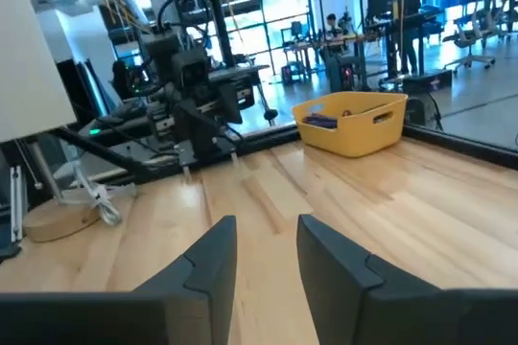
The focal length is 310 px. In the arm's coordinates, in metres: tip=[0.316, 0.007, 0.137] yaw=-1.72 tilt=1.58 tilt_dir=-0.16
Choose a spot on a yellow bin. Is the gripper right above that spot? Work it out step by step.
Yellow bin: at (351, 121)
Spot straight below the gripper: below the image
Gap right in the image ~ 0.161 m
Gap up in the image ~ 0.409 m
Image right, in the arm's axes = (cos(yaw), sin(yaw)) = (cos(-1.72), sin(-1.72)) = (-0.149, -0.989)
Image up, in the arm's axes = (-sin(yaw), cos(yaw)) = (0.989, -0.149)
Move = gap right * image right + gap up * image up = 0.161 * (-0.149, -0.989) + 0.409 * (0.989, -0.149) = (0.381, -0.220) m
Goal = tip + move = (0.316, 0.007) + (0.381, -0.220) = (0.697, -0.213) m
Distance to move = sqrt(0.381**2 + (-0.220)**2) = 0.440 m
Lined up (within 0.02 m)? 0.440 >= 0.02, so no
